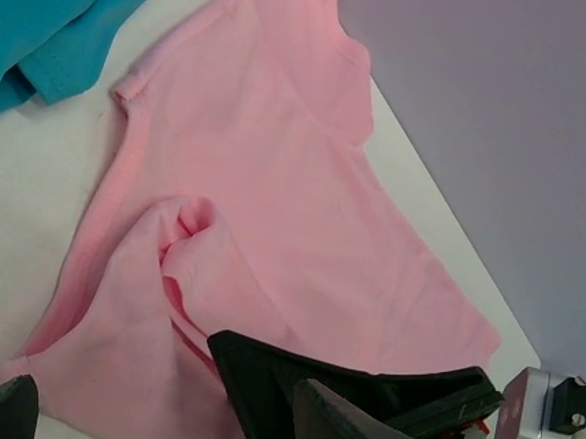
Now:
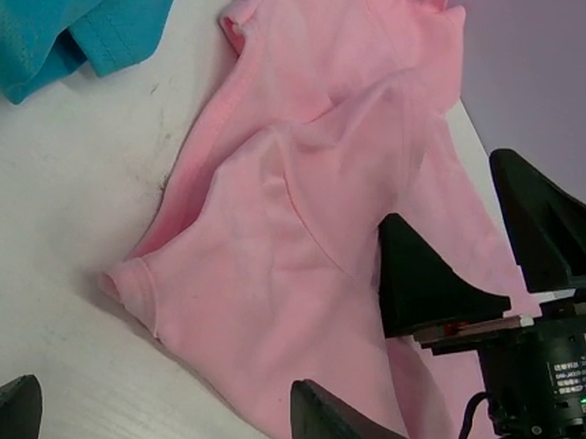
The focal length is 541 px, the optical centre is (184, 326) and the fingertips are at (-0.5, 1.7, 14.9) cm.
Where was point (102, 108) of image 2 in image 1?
[52, 132]
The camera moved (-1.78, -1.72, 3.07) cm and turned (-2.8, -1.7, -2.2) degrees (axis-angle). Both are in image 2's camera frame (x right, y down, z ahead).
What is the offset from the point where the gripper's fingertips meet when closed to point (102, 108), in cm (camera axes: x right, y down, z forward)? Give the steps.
In image 1: (52, 132)
Lens distortion: small
With the camera's turn undone = (52, 132) rotated by (2.8, 1.7, 2.2) degrees = (75, 98)
Parallax in x = 75 - 102 = -27 px
Pixels from centre = 75 - 184 = -109 px
Depth = (focal length · move right - pixels from centre · move ahead) / parallax = (541 · (-1.78) - (-109) · 3.07) / (-27) = (-962.98 - (-334.63)) / (-27) = -628.35 / (-27) = 23.3 cm
Right of the camera = (x - centre x) · depth / focal length = (102 - 184) · 23.3 / 541 = -3.5 cm
Down from the camera = (y - centre y) · depth / focal length = (108 - 326) · 23.3 / 541 = -9.4 cm
Offset = (right, down, depth) - fingertips = (-3.5, -9.4, 23.3) - (-0.5, 1.7, 14.9) = (-3.0, -11.1, 8.4) cm
Between the fingers? no
